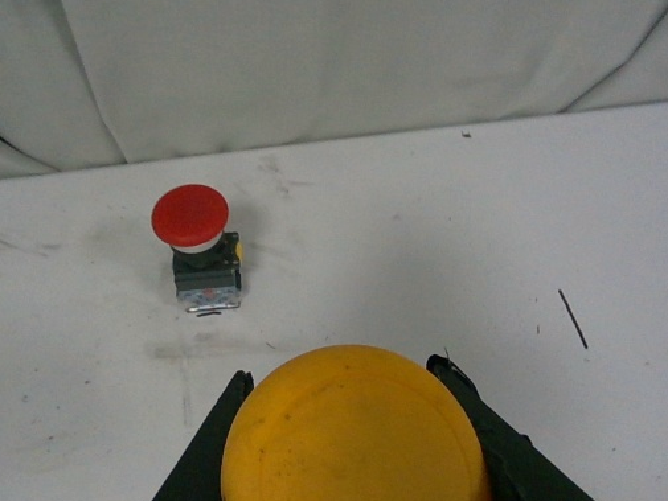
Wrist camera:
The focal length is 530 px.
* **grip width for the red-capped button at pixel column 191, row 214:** 3.7 centimetres
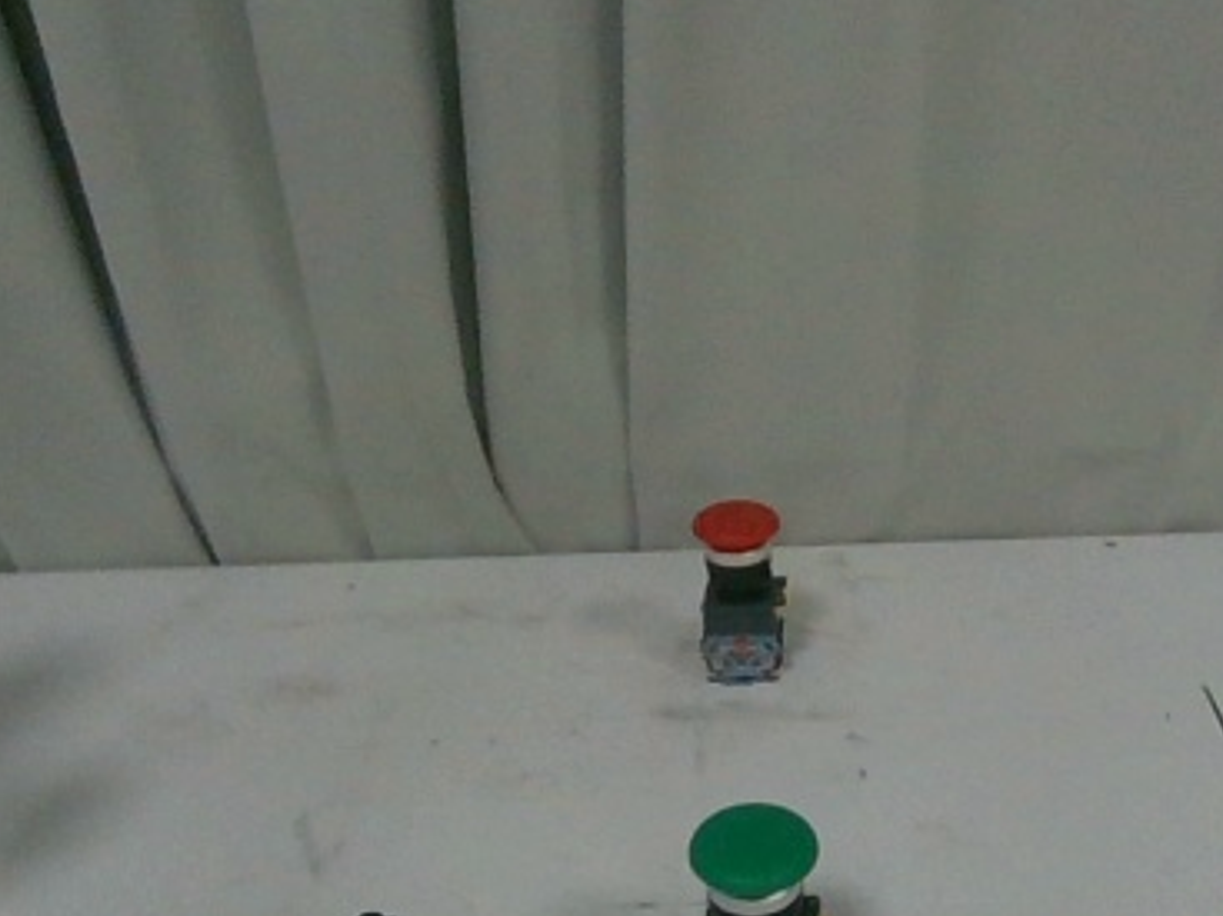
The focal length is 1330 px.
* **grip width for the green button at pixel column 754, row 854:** 3.7 centimetres
